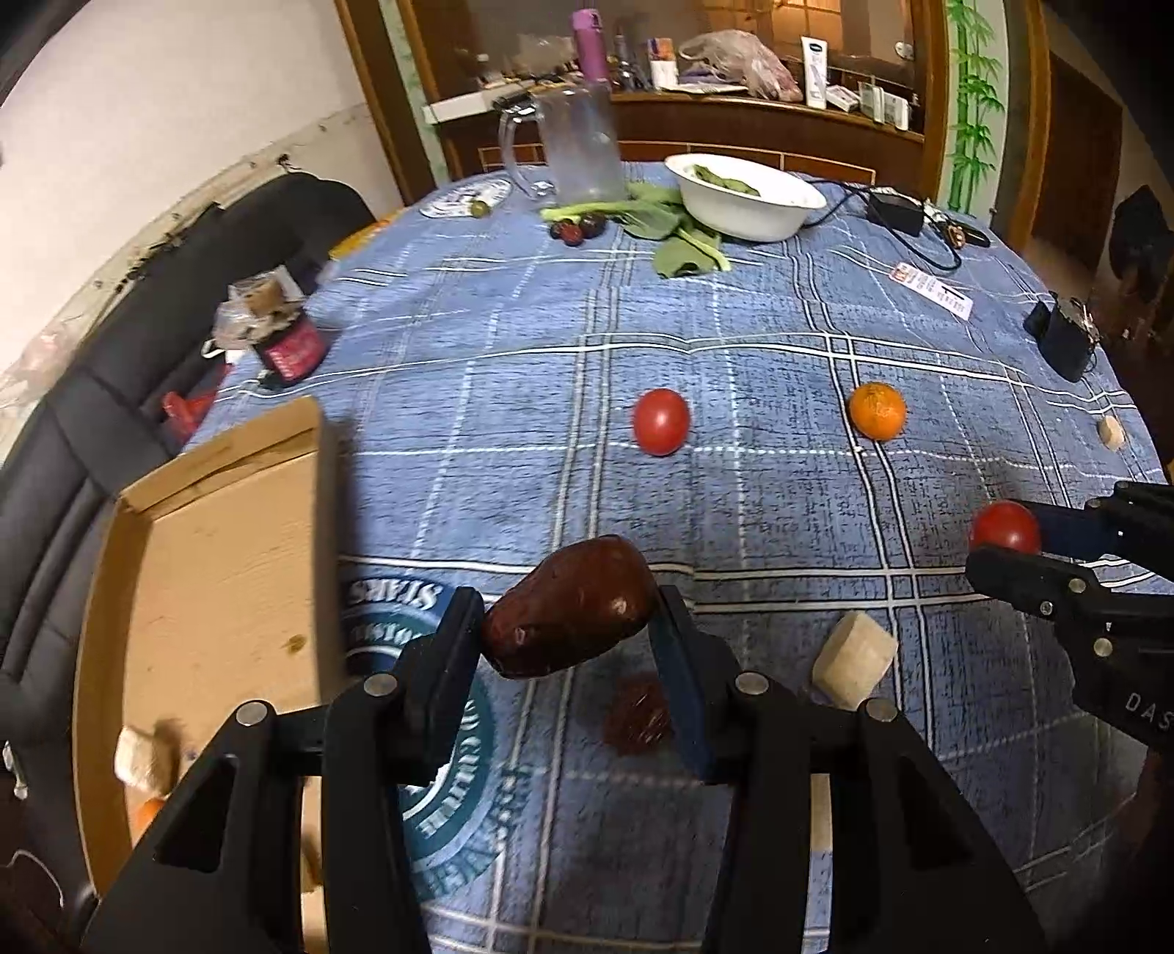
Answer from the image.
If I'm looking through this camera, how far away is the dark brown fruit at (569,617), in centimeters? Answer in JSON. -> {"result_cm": 10.0}
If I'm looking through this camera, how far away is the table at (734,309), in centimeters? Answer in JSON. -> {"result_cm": 28.5}
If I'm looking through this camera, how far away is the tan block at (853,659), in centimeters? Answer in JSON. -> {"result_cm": 12.3}
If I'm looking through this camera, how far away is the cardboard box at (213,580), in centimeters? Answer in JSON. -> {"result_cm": 20.7}
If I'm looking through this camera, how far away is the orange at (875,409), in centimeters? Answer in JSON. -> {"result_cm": 19.1}
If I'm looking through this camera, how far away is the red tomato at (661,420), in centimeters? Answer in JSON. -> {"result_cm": 20.9}
